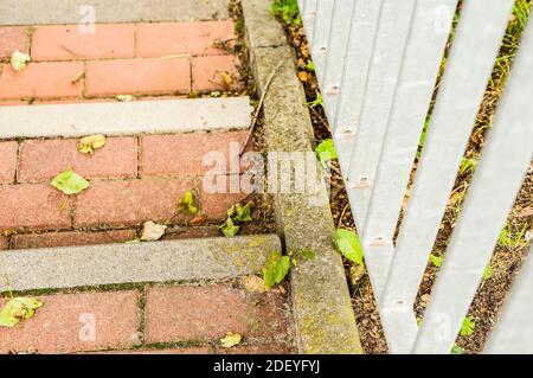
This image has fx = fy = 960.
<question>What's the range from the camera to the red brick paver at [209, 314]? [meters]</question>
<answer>1.362 meters</answer>
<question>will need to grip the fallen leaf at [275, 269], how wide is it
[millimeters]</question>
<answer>33 millimeters</answer>
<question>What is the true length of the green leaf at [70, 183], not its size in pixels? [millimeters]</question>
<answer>57 millimeters</answer>
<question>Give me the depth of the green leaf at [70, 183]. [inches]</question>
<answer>60.2 inches</answer>
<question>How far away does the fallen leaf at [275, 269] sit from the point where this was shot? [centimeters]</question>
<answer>136.5 centimeters</answer>
